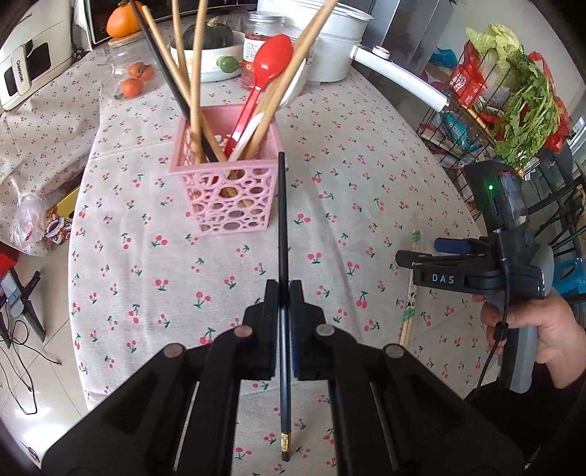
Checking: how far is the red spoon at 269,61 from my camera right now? The depth is 14 centimeters.
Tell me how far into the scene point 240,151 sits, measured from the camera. 17 centimeters or so.
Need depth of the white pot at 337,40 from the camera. Its depth is about 28 centimeters.
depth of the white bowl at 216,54 I'd estimate 27 centimeters.
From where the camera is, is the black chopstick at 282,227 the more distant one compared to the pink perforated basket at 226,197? No
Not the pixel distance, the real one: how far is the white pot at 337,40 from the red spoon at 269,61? They're about 27 centimeters apart.
